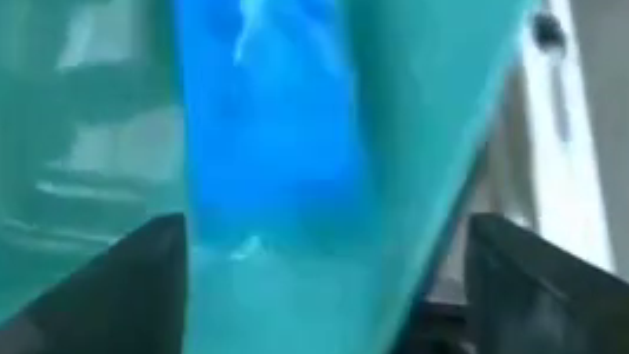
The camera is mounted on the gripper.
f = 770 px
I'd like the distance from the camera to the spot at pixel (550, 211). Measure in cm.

19.0 cm

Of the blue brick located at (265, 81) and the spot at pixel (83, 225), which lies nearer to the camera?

the blue brick located at (265, 81)

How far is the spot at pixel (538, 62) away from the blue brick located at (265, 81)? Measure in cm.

8.0 cm

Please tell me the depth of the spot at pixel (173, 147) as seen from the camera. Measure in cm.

19.6 cm

